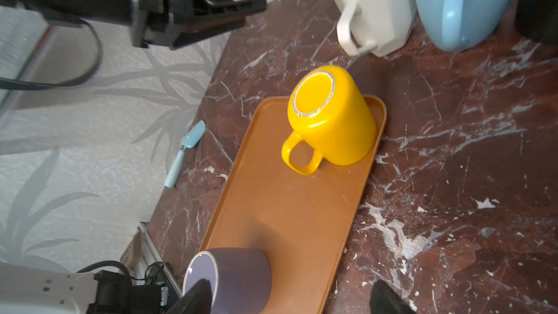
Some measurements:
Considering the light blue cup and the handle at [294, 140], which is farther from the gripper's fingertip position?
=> light blue cup
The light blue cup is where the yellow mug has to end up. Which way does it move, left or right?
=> right
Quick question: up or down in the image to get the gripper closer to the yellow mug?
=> up
